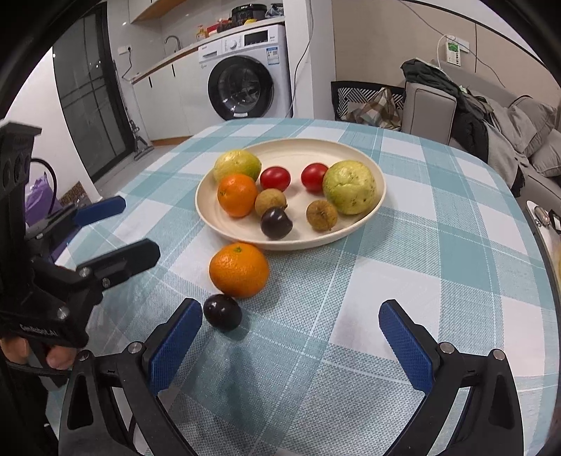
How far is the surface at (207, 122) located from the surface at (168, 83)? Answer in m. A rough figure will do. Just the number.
0.6
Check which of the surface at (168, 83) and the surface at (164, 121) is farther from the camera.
surface at (164, 121)
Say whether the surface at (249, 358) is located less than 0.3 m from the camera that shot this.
Yes.
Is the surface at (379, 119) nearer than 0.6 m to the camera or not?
No.
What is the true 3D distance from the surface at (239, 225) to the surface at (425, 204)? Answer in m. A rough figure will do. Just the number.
0.2
